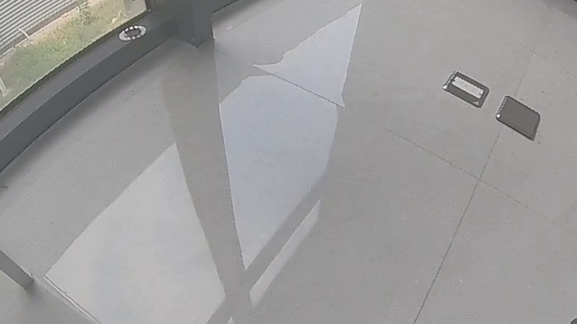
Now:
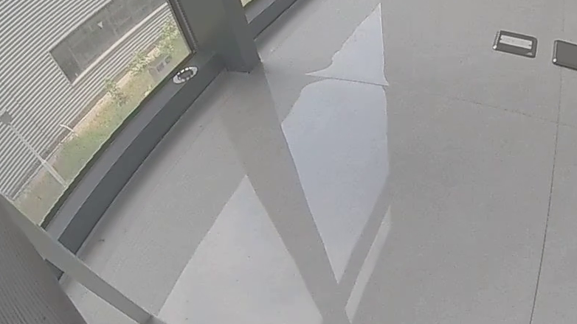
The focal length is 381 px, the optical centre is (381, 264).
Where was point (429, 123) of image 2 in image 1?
[354, 148]
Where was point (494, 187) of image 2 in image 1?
[396, 230]
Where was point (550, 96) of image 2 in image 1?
[481, 151]
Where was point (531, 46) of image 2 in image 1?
[481, 96]
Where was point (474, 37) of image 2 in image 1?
[429, 72]
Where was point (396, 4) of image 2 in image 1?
[367, 15]
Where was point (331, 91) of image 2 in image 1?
[270, 89]
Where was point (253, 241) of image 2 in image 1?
[147, 227]
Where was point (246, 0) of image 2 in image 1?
out of view
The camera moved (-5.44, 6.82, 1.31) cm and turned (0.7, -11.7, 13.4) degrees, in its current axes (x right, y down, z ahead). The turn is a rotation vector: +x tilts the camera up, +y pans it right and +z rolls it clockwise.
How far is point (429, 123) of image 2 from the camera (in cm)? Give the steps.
In image 1: (354, 148)
Lens distortion: too large to triangulate
Estimated depth ≈ 79.9 cm
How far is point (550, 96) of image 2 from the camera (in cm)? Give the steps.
In image 1: (481, 151)
Lens distortion: too large to triangulate
Estimated depth ≈ 83.3 cm
